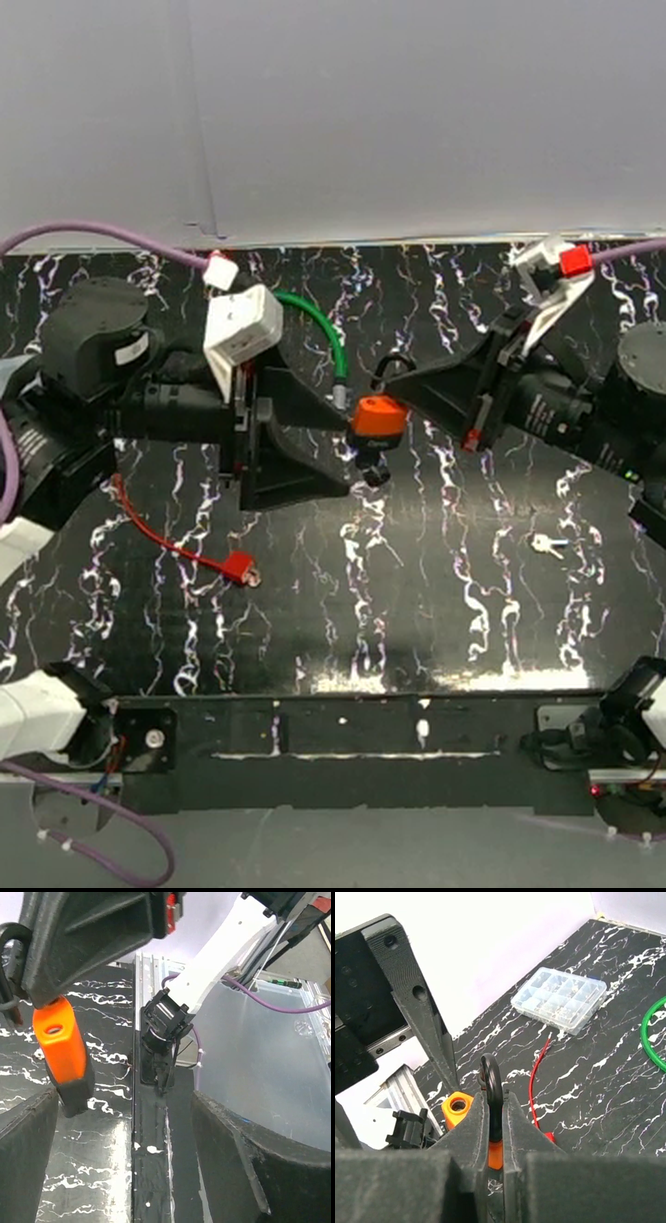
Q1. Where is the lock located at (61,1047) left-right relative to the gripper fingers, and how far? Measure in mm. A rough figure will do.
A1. Left 27 mm.

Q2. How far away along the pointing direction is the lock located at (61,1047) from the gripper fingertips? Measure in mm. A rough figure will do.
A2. ~7 mm.

